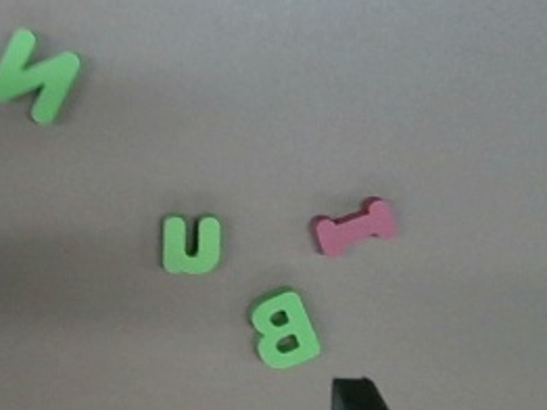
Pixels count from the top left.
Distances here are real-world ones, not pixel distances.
Q: How far would I have to move to get from the point at (353, 260) to the point at (337, 97) in a straight line?
A: 7.0 centimeters
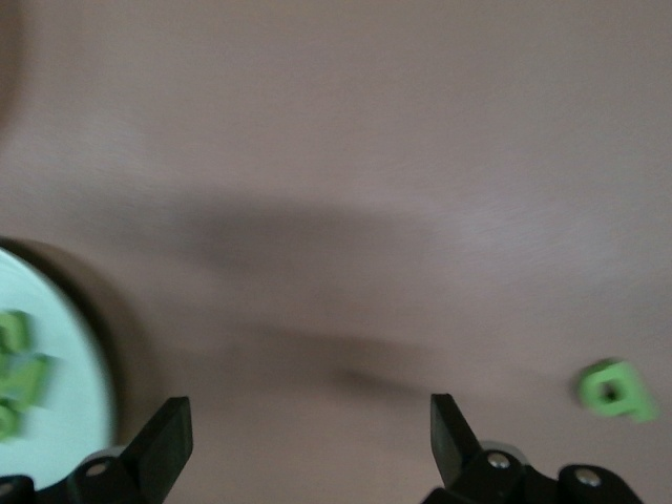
Q: How far would I have to move to get from the point at (238, 119) to the point at (138, 167) in a straight line?
A: 6.3 centimeters
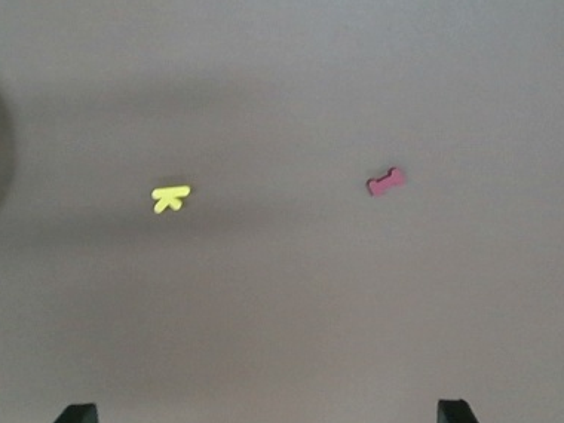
Q: How far would I have to move to get from the point at (313, 260) to the point at (17, 330) in a straight line?
A: 29.9 centimeters
